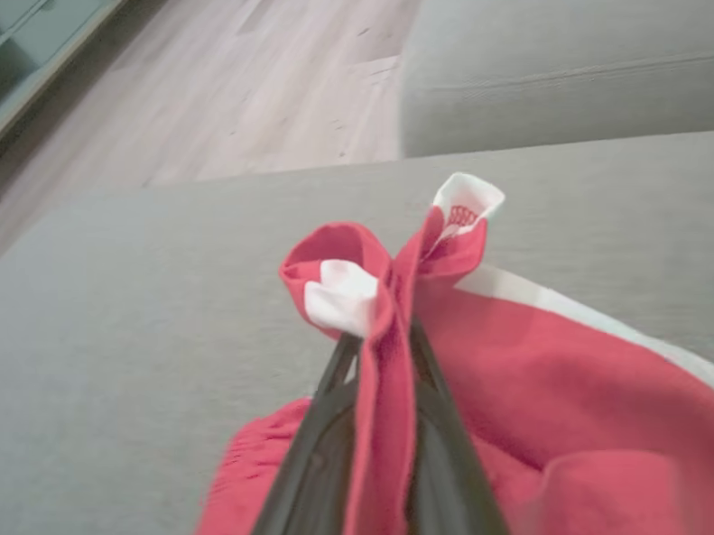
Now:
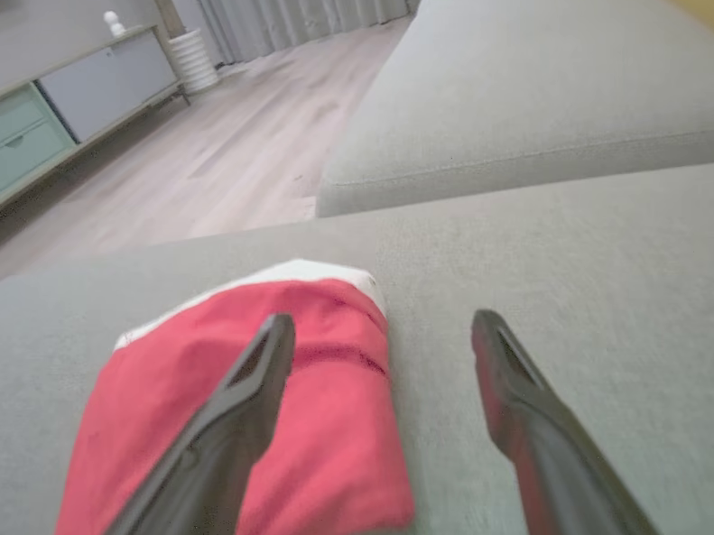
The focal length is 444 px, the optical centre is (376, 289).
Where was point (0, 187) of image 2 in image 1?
[44, 59]
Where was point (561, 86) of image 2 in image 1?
out of view
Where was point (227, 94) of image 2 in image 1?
out of view
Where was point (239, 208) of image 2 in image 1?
[297, 76]
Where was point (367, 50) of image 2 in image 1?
out of view
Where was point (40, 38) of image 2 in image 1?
out of view
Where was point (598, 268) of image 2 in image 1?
out of view
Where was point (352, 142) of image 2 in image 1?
[454, 12]
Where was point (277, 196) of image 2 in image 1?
[339, 58]
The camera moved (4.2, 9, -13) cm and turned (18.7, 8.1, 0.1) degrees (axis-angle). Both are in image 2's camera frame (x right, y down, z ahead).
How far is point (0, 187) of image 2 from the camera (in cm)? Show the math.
In image 1: (44, 59)
Lens distortion: too large to triangulate
Depth ≈ 179.7 cm
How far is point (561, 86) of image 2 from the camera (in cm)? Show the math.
In image 1: out of view, so can't triangulate
Depth ≈ 52.7 cm
